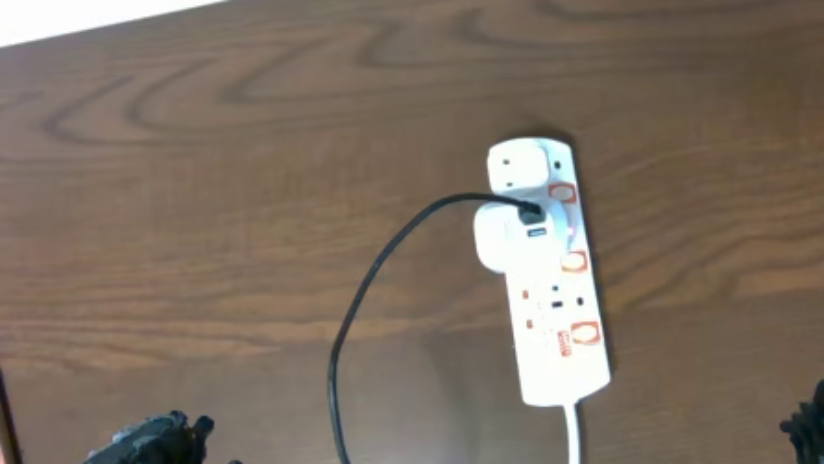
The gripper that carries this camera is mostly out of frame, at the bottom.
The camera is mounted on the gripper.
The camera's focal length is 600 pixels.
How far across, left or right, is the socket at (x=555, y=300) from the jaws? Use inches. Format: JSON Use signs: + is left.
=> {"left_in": -2}
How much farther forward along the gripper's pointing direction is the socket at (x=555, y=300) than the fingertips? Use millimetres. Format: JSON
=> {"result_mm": 317}
